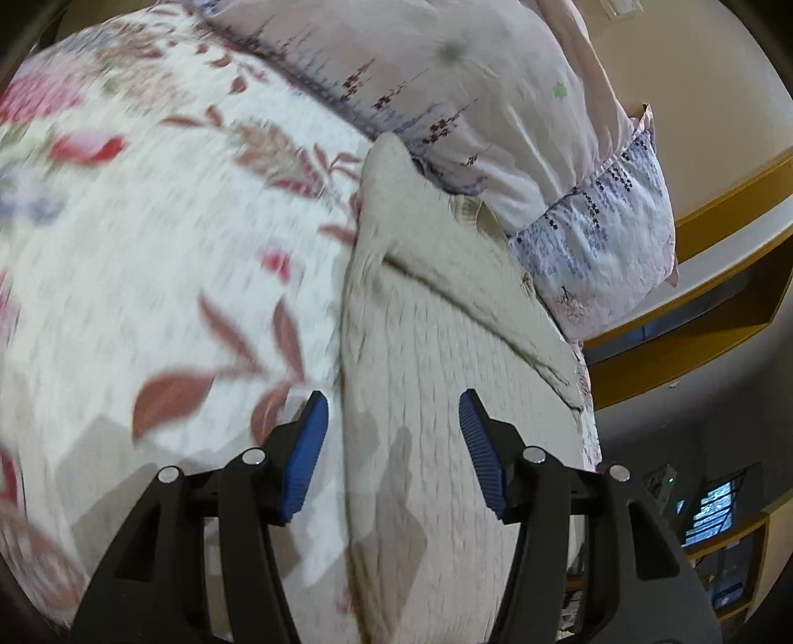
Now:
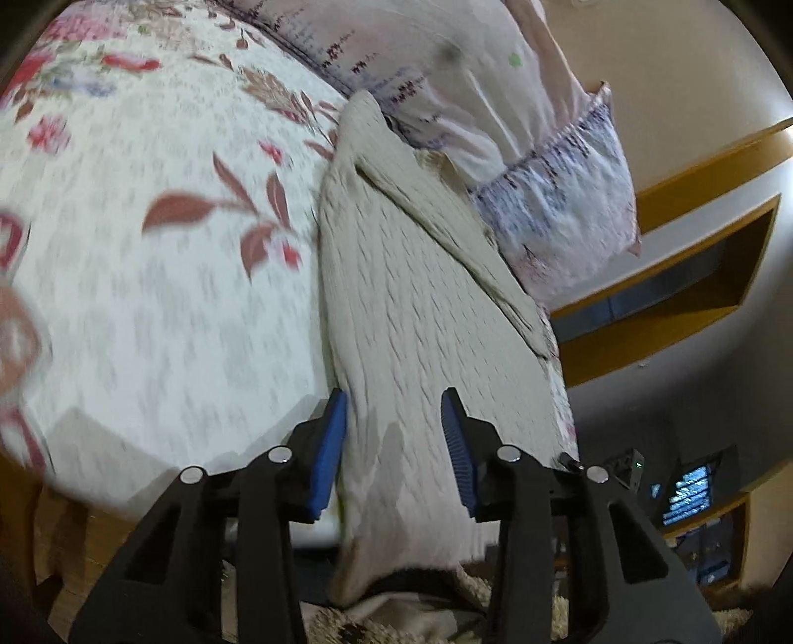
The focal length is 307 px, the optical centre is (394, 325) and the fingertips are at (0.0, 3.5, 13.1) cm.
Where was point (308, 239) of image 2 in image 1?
[329, 384]
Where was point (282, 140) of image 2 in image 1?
[289, 237]
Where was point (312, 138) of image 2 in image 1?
[329, 218]
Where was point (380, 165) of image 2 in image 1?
[411, 242]
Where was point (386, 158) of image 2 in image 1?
[418, 225]
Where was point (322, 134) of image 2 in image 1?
[342, 206]
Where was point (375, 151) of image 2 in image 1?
[405, 221]
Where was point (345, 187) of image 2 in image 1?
[370, 298]
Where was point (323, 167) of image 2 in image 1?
[344, 261]
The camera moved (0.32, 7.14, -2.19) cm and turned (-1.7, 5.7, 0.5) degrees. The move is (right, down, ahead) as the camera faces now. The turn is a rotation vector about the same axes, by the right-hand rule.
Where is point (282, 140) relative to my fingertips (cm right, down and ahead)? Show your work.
Match in image 1: (289, 237)
Lens distortion: too large to triangulate
Depth ≈ 16.5 cm
Right of the camera ≈ -7.4 cm
Down from the camera ≈ -12.1 cm
From the fingertips = (right, down, depth) - fingertips = (-7.4, -12.1, 16.5) - (0.0, 3.5, 13.1) = (-7.4, -15.6, 3.4) cm
Is that point where the fingertips would close? no
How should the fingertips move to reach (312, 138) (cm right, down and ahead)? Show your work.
Match in image 1: (329, 218)
Lens distortion: too large to triangulate
Depth ≈ 19.7 cm
Right of the camera ≈ -6.2 cm
Down from the camera ≈ -14.3 cm
From the fingertips = (right, down, depth) - fingertips = (-6.2, -14.3, 19.7) - (0.0, 3.5, 13.1) = (-6.2, -17.8, 6.6) cm
Is that point where the fingertips would close? no
